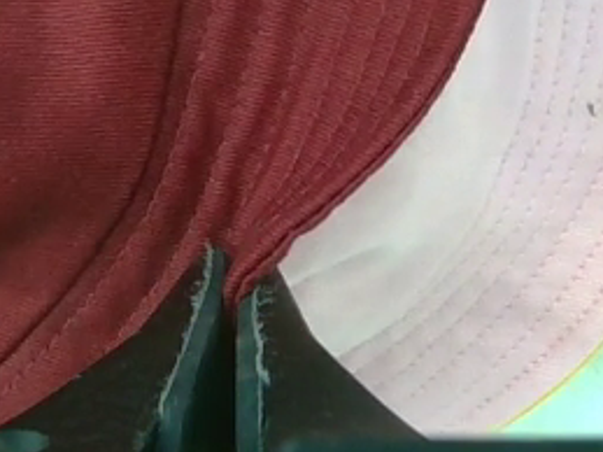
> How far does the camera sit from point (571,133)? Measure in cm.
About 20.1 cm
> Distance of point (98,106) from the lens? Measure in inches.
About 5.9 in
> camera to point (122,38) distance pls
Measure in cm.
About 14.7 cm
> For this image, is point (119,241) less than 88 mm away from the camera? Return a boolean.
False
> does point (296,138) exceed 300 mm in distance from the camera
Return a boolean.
False
